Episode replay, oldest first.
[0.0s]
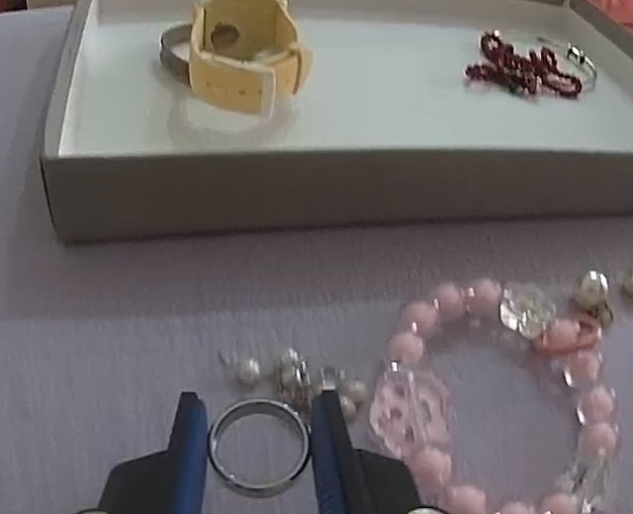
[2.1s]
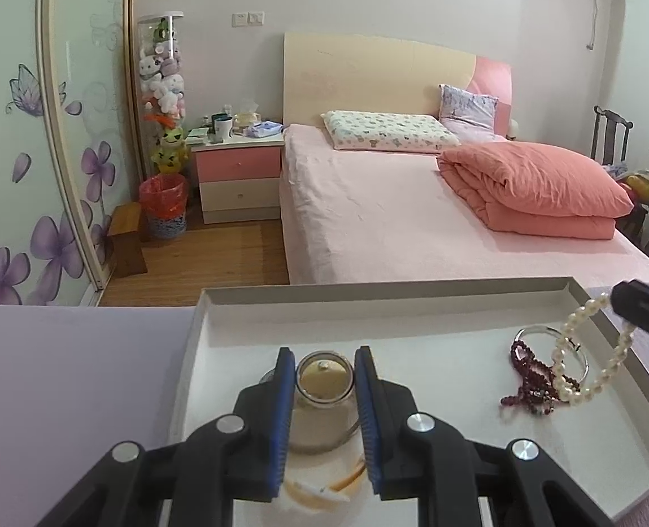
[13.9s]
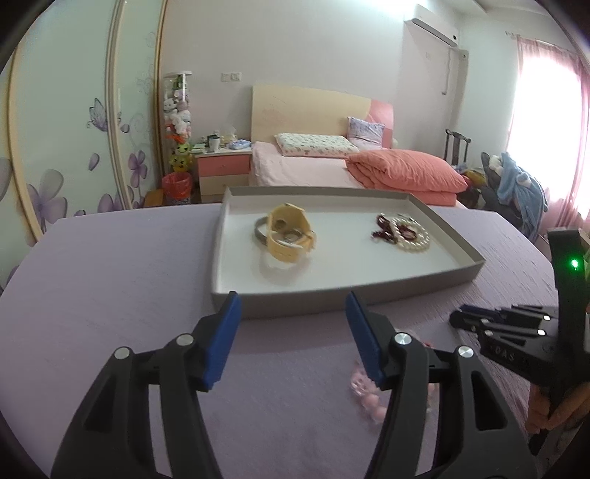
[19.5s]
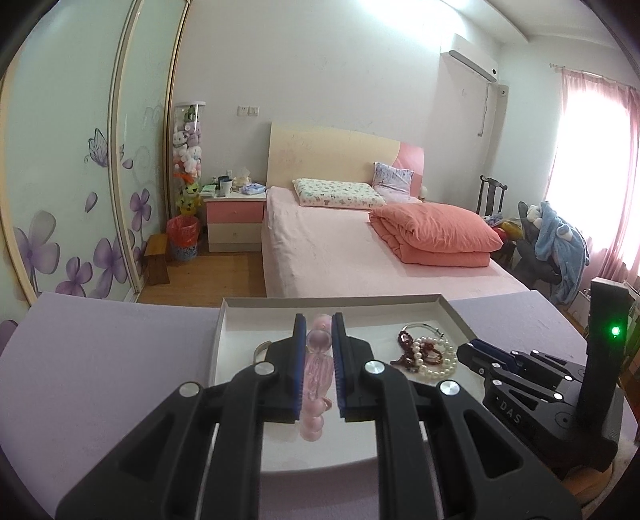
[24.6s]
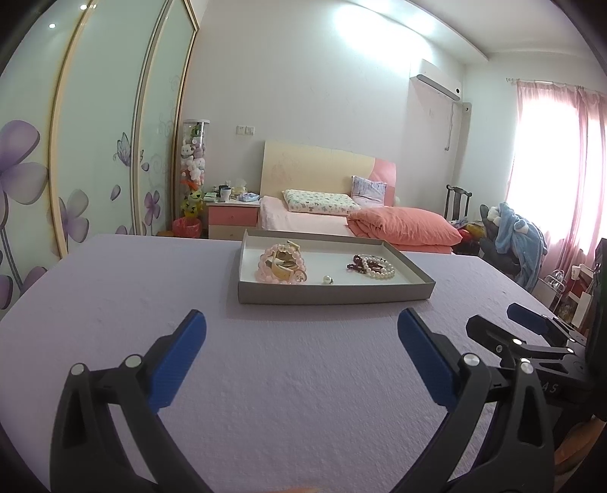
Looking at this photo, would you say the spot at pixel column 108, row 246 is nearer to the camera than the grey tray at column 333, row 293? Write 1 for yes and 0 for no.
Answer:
0
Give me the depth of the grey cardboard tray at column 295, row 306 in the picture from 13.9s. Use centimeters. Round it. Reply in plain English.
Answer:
18cm.
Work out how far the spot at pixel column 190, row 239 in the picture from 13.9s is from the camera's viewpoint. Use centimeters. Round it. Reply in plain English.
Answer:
Depth: 26cm.
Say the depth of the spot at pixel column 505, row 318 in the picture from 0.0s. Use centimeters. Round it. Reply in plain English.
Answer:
18cm from the camera.
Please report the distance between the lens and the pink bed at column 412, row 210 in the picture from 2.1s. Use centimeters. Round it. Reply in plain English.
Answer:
About 111cm.
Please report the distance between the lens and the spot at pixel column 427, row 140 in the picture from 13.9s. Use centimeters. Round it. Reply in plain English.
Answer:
Roughly 234cm.
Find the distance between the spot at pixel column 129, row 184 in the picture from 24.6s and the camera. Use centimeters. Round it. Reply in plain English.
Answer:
That's 111cm.
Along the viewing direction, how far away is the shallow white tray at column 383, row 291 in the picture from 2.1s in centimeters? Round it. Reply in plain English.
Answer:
The shallow white tray at column 383, row 291 in the picture from 2.1s sits about 25cm away.
